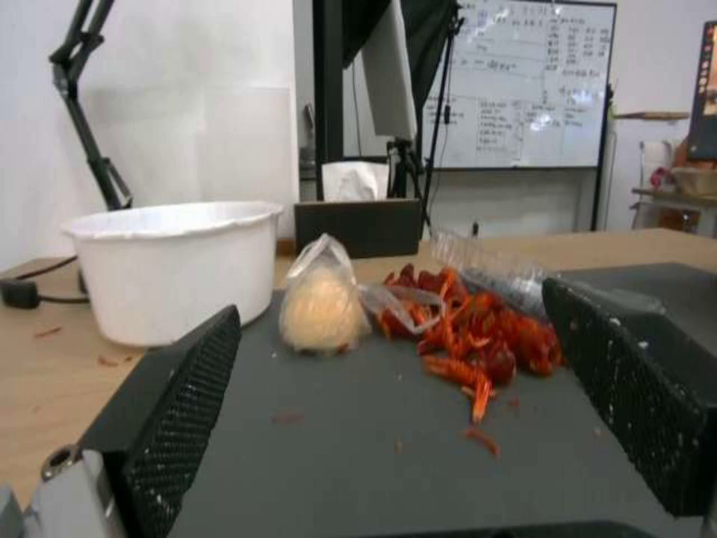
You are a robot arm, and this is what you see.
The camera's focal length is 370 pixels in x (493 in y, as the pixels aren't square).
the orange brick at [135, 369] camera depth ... orange brick not visible
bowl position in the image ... [175, 264]
